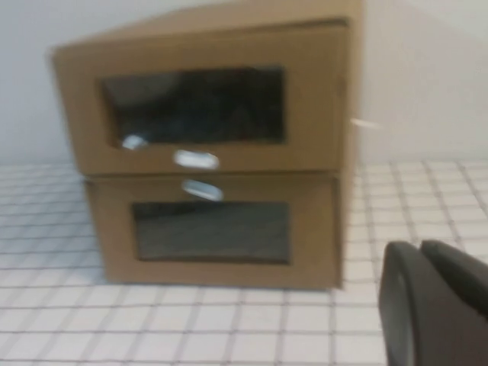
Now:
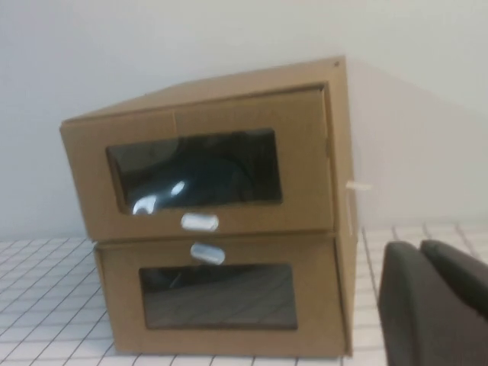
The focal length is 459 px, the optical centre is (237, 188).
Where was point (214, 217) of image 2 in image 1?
[212, 155]
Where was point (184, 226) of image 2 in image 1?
[180, 162]
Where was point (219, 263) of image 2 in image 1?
[216, 200]
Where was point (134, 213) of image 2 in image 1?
[127, 147]
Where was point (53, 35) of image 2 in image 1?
out of view
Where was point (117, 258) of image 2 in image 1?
[107, 192]
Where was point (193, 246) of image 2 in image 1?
[187, 183]
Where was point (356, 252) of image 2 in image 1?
[354, 188]
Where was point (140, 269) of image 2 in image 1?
[132, 203]
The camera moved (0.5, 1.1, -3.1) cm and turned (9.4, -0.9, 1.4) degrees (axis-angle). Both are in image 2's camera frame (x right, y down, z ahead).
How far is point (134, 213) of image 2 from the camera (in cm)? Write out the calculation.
Match in image 1: (127, 147)
Lens distortion: small
With the camera's turn undone = (127, 147) rotated by (-9.4, 0.9, -1.4) degrees = (135, 225)
Shift in y = 225 - 213 = 12 px
Pixels from centre = 225 - 188 = 37 px
Depth = (focal length * move down - pixels from centre * move ahead) / shift = (459 * 1.1 - 37 * (-3.1)) / 12 = (504.9 - (-114.7)) / 12 = 619.6 / 12 = 51.6 cm
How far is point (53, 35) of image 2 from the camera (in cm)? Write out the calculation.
Match in image 1: out of view, so can't triangulate
Depth ~ 81.8 cm
